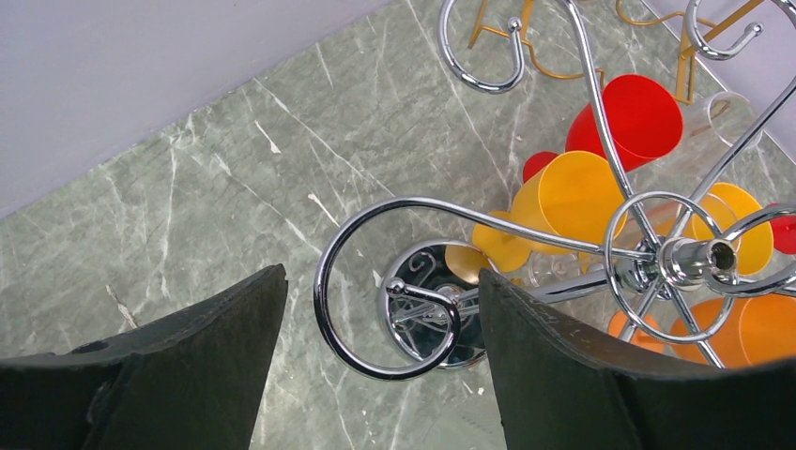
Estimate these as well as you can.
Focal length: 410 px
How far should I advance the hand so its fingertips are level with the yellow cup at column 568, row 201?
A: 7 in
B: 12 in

A

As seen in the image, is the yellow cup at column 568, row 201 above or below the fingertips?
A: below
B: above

B

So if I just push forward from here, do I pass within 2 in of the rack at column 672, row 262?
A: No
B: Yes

A

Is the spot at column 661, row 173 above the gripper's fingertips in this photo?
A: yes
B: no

A

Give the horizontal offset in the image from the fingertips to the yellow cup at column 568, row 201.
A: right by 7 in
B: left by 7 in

A

